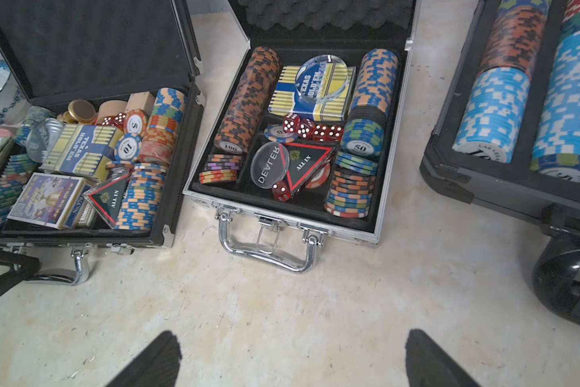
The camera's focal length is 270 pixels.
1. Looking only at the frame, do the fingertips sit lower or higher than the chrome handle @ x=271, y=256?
lower
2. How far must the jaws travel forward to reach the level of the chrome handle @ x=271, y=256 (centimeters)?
approx. 13.9 centimeters
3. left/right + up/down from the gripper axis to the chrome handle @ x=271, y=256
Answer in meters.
left 0.024 meters, down 0.090 meters
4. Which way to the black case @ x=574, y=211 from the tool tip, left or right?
right
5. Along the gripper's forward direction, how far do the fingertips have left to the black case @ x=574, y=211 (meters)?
approx. 0.088 meters
